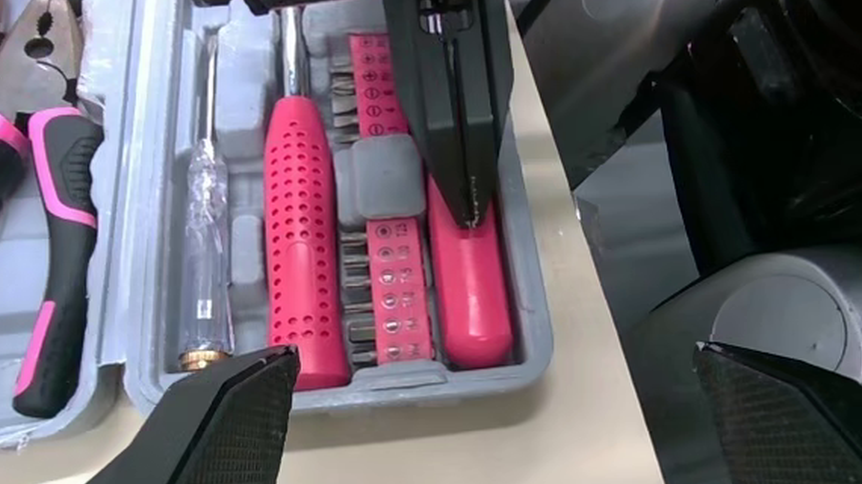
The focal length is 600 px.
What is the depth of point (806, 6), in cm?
25.9
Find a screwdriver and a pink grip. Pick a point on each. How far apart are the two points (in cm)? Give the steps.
Screwdriver: at (206, 341), depth ≈ 16.7 cm
Pink grip: at (300, 189), depth ≈ 18.3 cm
Difference in the image plane ≈ 5.1 cm
Depth difference = 18.3 - 16.7 = 1.6 cm
Distance = √(difference in the image plane² + depth difference²) = √(5.1² + 1.6²) = 5.3 cm
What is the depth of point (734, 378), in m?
0.09
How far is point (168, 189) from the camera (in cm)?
18.2
